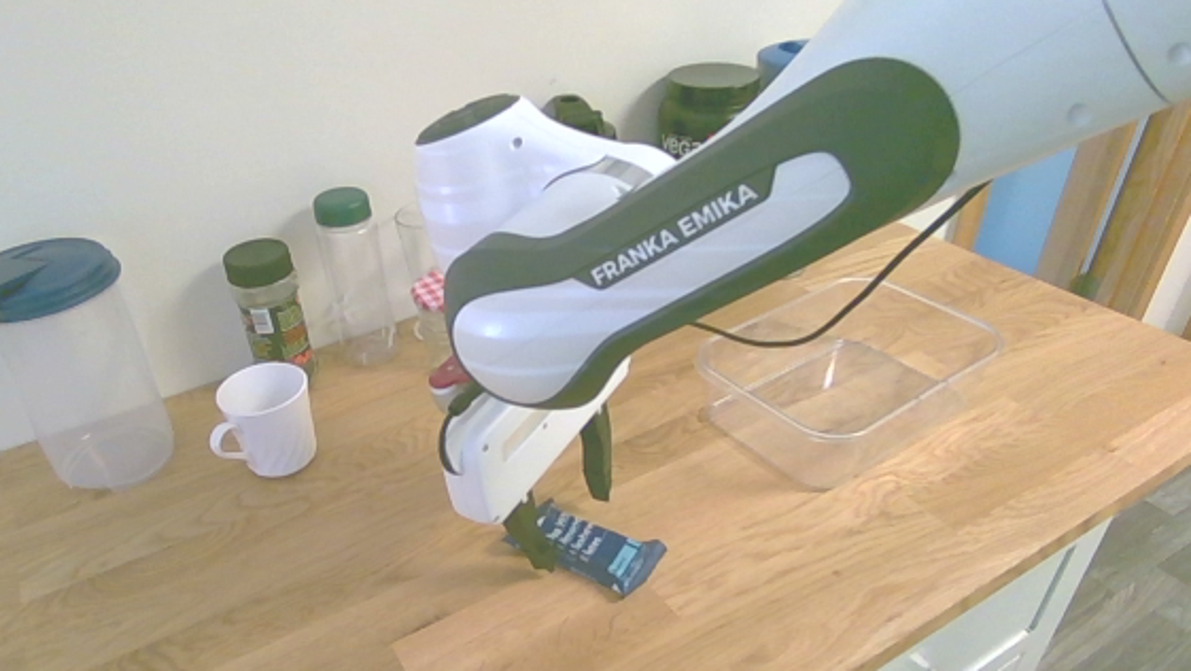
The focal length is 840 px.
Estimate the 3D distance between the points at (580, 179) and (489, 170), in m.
0.057
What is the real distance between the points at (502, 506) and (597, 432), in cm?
13.2
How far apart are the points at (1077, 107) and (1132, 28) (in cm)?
2.8
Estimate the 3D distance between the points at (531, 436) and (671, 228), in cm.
26.5
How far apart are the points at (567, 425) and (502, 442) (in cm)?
7.4
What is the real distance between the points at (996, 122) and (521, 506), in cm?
39.0
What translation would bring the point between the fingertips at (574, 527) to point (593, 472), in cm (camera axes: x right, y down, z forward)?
1.7, -4.5, 0.8
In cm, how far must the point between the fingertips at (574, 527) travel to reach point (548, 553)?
5.3
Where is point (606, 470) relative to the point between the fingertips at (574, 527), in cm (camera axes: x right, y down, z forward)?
2.6, -4.7, 0.1
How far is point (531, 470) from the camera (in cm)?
59.1
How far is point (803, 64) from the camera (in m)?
0.311
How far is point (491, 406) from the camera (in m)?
0.557
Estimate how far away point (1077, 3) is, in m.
0.266
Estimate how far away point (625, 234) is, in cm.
35.2
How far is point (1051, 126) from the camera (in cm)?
29.4
